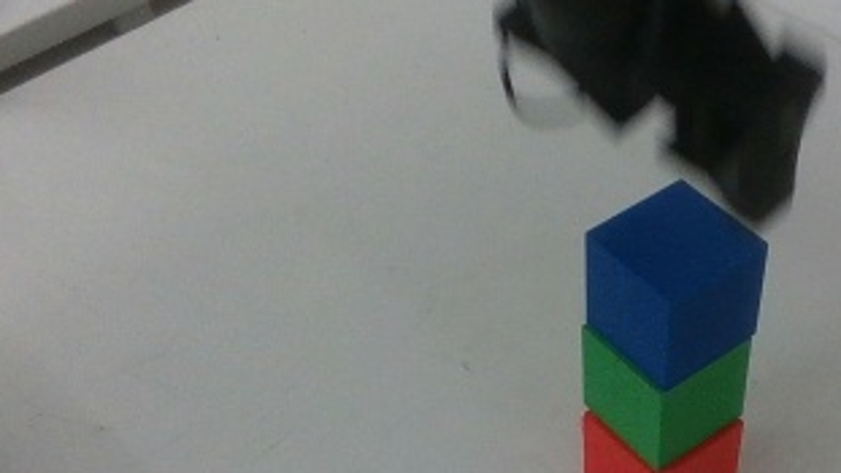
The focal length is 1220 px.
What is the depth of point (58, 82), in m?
0.783
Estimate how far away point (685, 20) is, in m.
0.362
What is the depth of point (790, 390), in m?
0.605
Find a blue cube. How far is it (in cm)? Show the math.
Position in the image: (671, 255)
Edges: (630, 208), (721, 355)
Size in pixels = √((721 − 630)² + (355 − 208)²) = 173 px
Real size ≈ 6.7 cm
Depth = focal length × real size ÷ size in pixels = 1220 × 6.7 ÷ 173 = 47.2 cm
